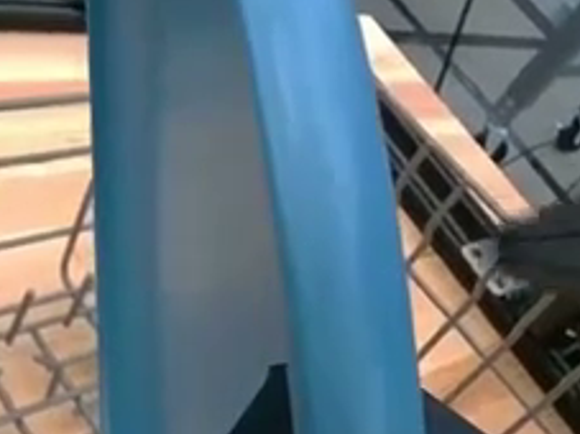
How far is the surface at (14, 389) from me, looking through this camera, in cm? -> 42.5
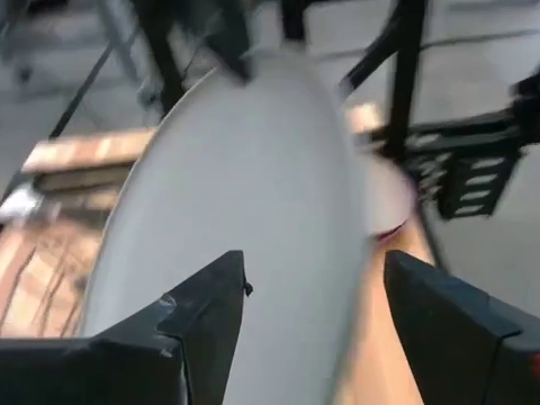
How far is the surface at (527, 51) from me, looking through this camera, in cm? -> 224.2
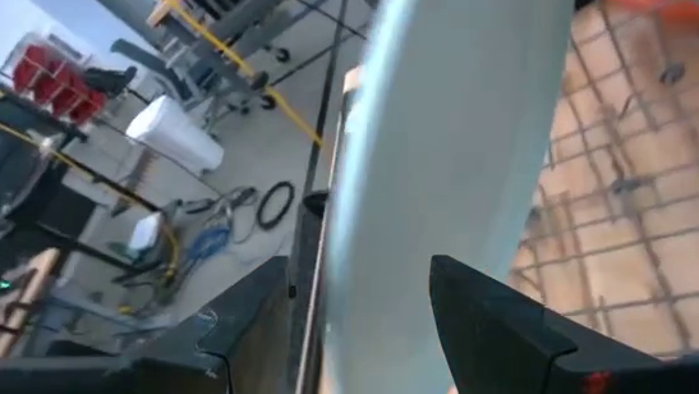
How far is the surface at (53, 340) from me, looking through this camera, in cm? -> 205.0
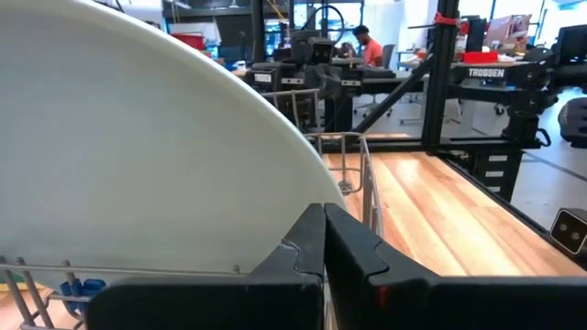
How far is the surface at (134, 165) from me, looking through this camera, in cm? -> 16.3
